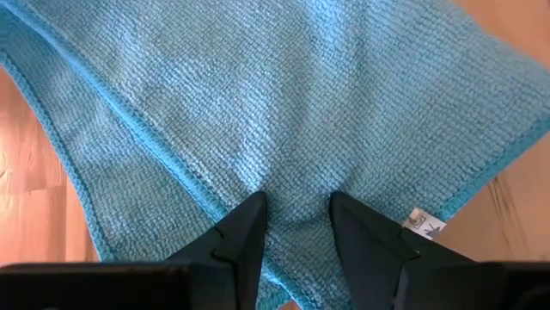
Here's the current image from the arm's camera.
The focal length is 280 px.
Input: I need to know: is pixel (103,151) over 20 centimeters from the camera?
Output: No.
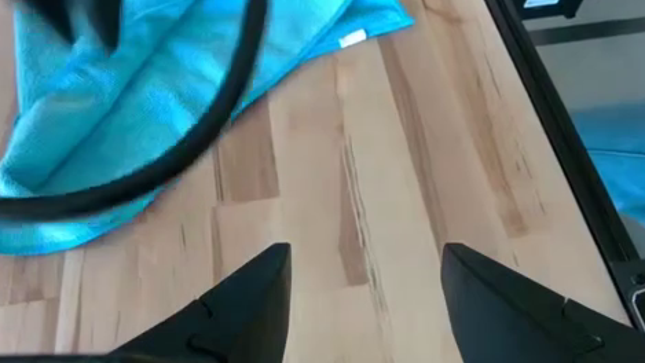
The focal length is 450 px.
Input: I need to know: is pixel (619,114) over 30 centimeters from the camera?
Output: Yes.
